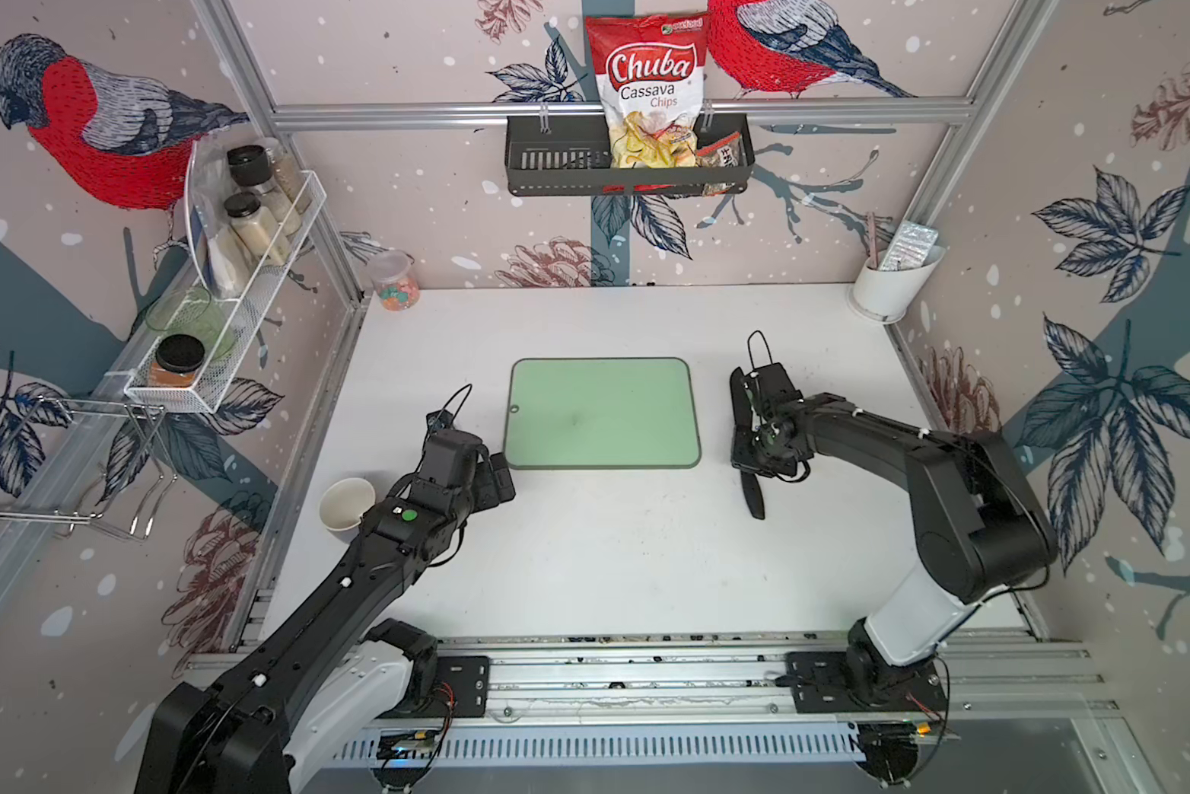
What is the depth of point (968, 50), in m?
0.886
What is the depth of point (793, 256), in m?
1.240
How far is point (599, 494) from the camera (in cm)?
91.6
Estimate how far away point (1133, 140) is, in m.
0.686
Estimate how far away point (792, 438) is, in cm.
71.6
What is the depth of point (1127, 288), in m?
0.698
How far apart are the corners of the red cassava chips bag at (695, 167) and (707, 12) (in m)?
0.215
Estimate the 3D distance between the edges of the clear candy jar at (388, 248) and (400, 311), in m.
0.135
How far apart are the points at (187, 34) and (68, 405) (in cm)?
53.7
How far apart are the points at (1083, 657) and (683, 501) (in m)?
0.581
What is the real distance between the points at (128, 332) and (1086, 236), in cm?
126.4
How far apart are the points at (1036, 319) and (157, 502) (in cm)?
120.3
